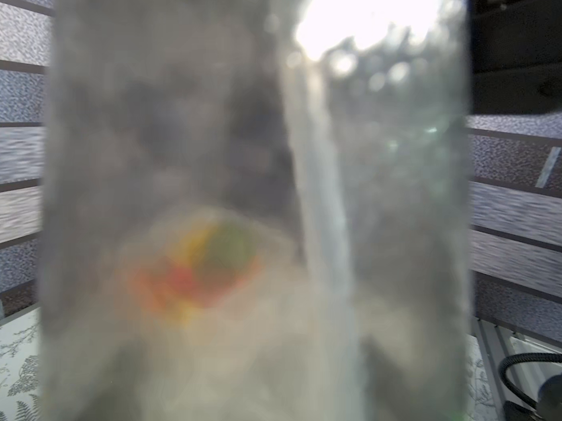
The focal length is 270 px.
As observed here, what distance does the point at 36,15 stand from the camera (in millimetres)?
372

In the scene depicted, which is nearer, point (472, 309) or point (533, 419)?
point (533, 419)

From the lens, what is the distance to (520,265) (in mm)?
601

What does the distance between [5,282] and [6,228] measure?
92 mm

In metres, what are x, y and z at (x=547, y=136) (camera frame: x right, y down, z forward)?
(0.462, -0.124, 0.534)

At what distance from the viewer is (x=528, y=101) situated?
0.469ft

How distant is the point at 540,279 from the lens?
1.952ft

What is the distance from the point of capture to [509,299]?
2.050ft

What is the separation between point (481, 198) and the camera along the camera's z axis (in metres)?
0.59

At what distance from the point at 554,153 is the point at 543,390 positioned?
0.39 m

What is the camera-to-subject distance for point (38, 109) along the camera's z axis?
40.4cm

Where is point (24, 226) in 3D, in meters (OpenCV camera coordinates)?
(-0.453, 0.027, 0.424)

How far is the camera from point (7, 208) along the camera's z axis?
1.298ft

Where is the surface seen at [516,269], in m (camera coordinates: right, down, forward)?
(0.460, 0.109, 0.605)

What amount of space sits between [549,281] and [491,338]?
0.15 meters

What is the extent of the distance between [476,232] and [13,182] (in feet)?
2.87

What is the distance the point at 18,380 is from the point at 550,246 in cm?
89.7

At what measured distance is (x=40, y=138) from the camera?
1.363ft

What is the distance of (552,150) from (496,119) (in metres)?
0.10
